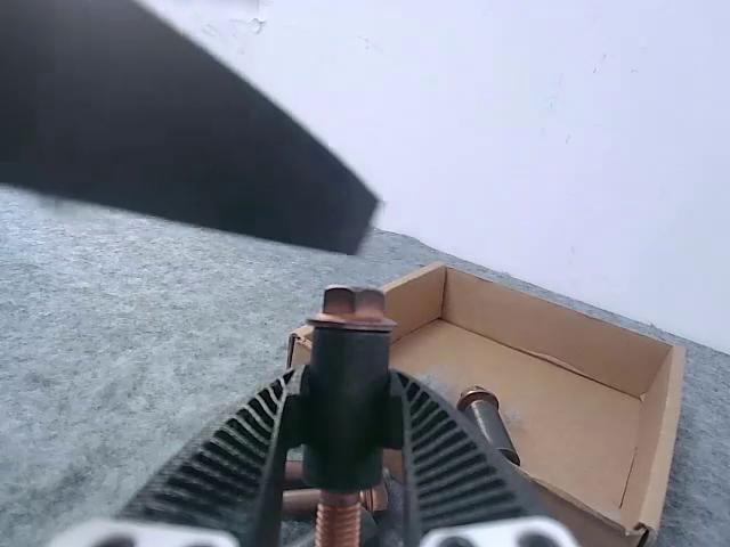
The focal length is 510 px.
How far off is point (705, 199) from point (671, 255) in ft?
0.153

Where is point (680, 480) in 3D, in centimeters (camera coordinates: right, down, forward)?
(14.0, 9.5, 23.8)

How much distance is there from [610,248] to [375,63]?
0.882ft

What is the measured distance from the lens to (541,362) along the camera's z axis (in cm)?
31.5

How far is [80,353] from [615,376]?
0.292 m

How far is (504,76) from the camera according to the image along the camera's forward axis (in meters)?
0.425

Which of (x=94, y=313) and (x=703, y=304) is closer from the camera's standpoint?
(x=94, y=313)

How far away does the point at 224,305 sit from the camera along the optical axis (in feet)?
1.090

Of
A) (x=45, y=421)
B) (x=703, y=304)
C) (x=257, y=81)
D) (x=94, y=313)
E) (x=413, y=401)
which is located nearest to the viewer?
(x=413, y=401)

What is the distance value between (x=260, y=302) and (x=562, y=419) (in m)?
0.198

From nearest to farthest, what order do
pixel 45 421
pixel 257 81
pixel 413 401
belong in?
pixel 413 401 → pixel 45 421 → pixel 257 81

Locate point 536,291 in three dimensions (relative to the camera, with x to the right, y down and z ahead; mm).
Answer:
(137, 15, 441)

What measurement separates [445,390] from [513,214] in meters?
0.225

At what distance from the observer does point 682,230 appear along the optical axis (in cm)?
38.5

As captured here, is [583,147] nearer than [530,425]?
No

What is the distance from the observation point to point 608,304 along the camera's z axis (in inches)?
16.81

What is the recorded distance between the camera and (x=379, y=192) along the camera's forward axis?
519 mm

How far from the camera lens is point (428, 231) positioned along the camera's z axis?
50.0 cm

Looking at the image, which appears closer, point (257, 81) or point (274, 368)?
point (274, 368)

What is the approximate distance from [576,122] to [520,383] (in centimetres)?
22.7

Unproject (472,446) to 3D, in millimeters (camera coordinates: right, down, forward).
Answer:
(17, 31, 93)

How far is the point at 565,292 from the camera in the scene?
17.45 inches

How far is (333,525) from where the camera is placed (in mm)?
113
